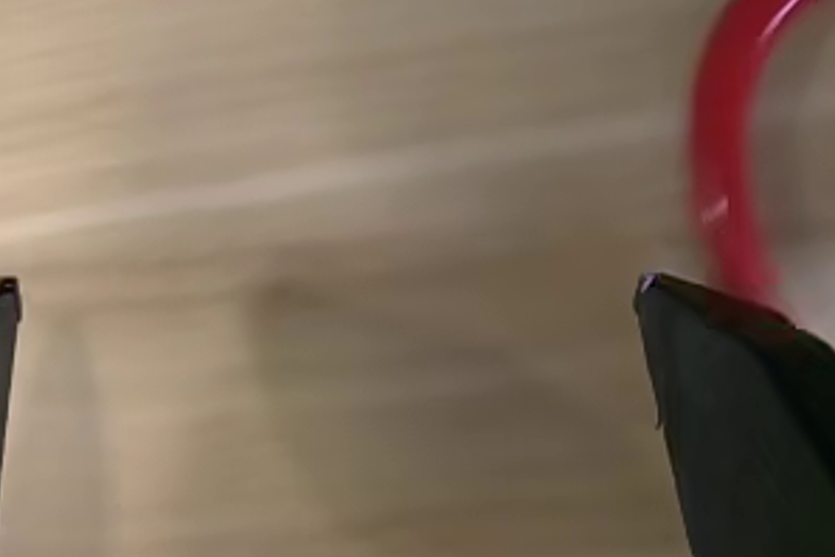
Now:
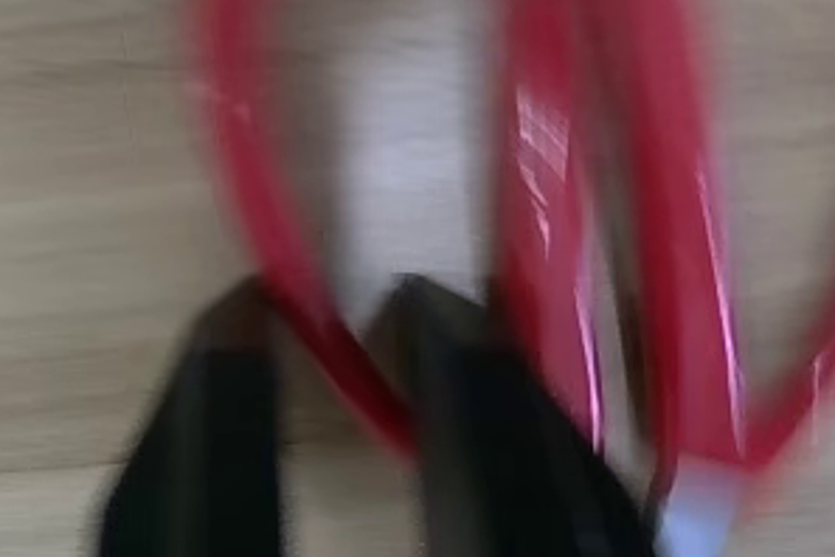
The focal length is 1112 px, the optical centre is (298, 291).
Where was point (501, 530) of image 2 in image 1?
on the gripper
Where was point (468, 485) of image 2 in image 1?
on the gripper
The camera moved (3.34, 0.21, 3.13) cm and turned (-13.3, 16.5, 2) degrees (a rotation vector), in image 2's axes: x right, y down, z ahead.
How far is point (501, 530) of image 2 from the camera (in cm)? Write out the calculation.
Same point in image 1: it moves with the camera, so can't triangulate
Estimated depth: about 8.9 cm
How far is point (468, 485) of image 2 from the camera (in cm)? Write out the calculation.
Same point in image 1: it moves with the camera, so can't triangulate
Estimated depth: about 9.4 cm
